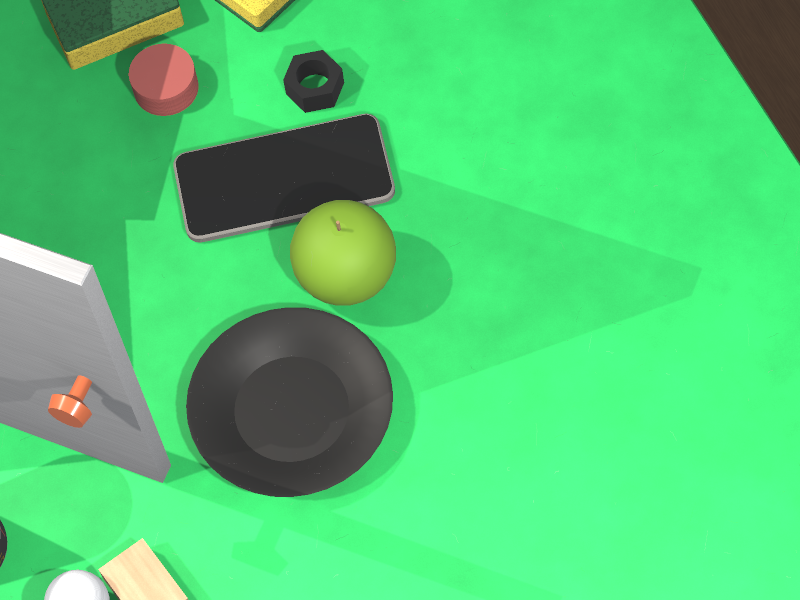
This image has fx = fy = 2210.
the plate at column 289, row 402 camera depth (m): 1.53
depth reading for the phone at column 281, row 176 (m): 1.61
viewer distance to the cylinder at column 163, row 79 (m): 1.63
